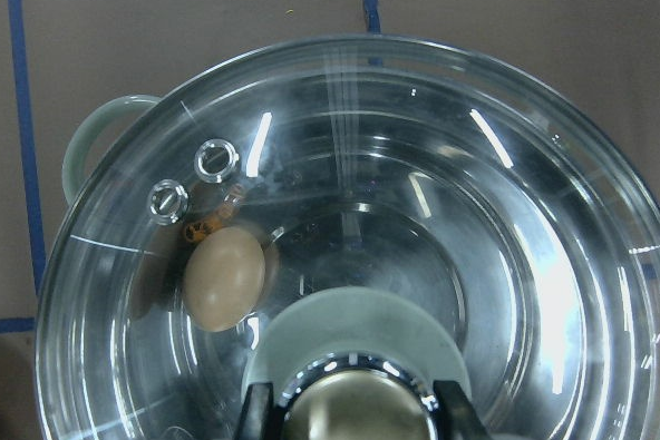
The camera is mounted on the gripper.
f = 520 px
I want to touch the lid at (414, 170). How should I move, in my own frame? Answer in centimeters. A rough figure will do.
right 4, then up 8, then forward 10

